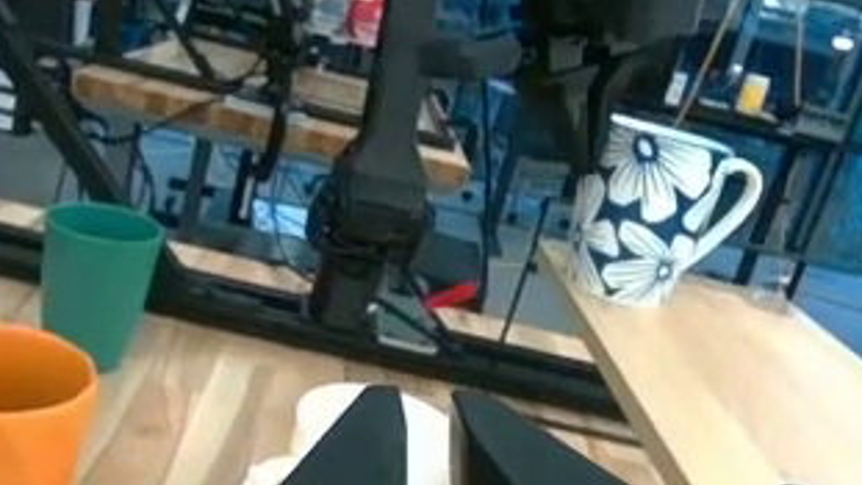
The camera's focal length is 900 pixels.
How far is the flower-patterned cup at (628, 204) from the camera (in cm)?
55.1
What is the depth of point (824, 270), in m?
4.929
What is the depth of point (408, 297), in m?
0.804
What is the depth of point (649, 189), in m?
0.533
